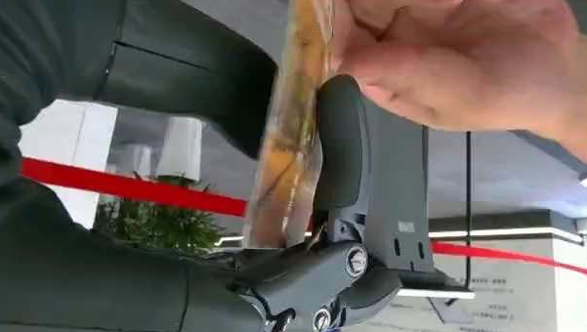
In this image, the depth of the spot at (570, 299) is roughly 436 cm.
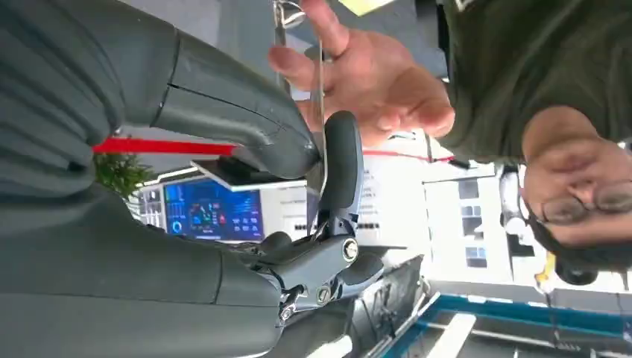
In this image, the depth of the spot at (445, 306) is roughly 379 cm.
